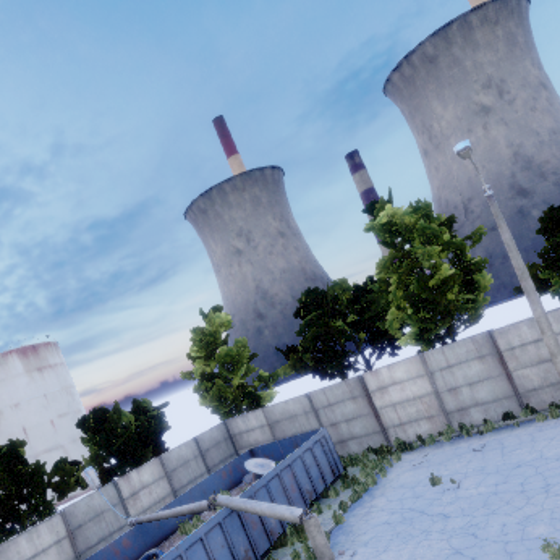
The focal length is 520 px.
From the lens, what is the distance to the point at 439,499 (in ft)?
52.6

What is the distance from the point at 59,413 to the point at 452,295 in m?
44.7

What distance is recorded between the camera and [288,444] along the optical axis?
923 inches

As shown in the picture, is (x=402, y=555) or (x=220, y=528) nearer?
(x=402, y=555)

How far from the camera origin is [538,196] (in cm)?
8762

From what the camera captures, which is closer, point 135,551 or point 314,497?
point 135,551

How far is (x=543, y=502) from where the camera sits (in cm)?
1353

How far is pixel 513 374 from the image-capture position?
71.8 feet

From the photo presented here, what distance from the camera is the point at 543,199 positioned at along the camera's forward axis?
3436 inches

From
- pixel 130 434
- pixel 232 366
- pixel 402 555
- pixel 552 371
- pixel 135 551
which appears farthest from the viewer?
pixel 232 366

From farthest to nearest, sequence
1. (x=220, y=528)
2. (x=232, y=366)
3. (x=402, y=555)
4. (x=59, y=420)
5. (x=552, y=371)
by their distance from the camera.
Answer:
(x=59, y=420) > (x=232, y=366) > (x=552, y=371) > (x=220, y=528) > (x=402, y=555)

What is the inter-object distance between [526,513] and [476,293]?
13799 mm

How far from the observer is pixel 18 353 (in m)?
51.7

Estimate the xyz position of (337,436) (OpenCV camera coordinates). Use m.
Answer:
(2.78, 7.90, 25.34)

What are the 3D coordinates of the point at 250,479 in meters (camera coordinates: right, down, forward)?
(-1.37, 9.11, 22.24)

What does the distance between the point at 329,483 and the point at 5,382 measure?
42.4m

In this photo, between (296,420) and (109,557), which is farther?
(296,420)

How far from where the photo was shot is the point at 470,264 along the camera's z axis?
25.2 m

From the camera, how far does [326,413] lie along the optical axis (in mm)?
25492

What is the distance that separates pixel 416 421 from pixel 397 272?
279 inches

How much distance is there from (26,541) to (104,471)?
921 centimetres

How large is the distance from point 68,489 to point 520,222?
8249 cm

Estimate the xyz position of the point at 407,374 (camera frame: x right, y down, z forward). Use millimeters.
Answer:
(5584, 4461, 23803)
